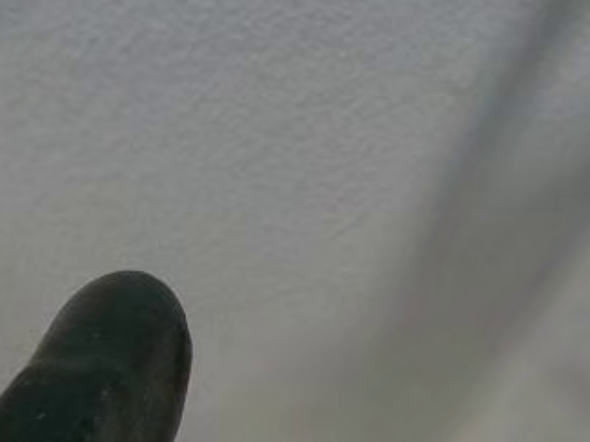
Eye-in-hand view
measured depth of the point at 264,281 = 9in.
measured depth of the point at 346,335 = 11in.
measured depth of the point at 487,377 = 13in.
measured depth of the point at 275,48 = 7in.
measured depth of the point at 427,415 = 14in.
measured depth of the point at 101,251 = 8in.
